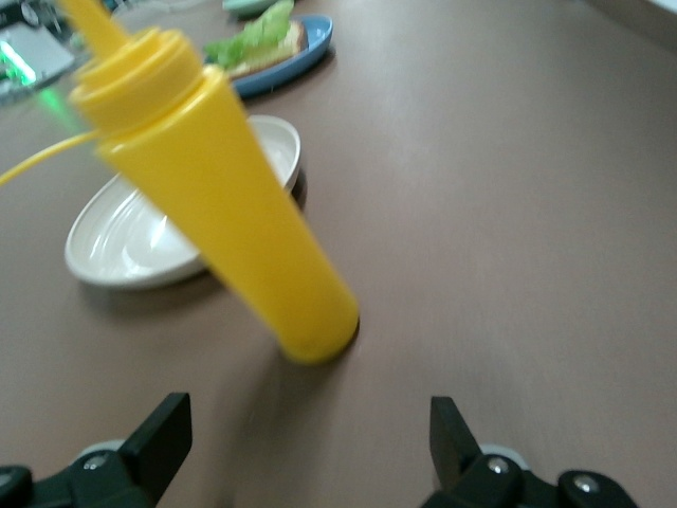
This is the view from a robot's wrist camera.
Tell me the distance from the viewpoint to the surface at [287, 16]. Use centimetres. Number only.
51.0
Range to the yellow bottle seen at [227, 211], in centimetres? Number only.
14.3
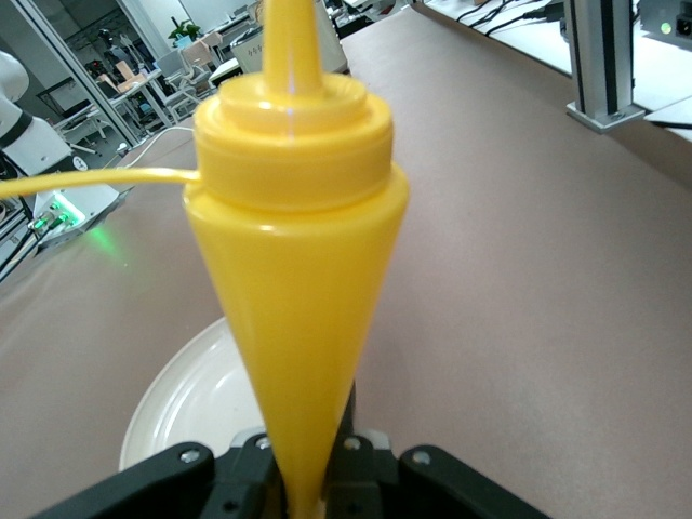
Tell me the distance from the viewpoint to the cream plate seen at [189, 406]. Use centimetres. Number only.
36.5
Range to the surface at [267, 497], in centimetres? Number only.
9.3
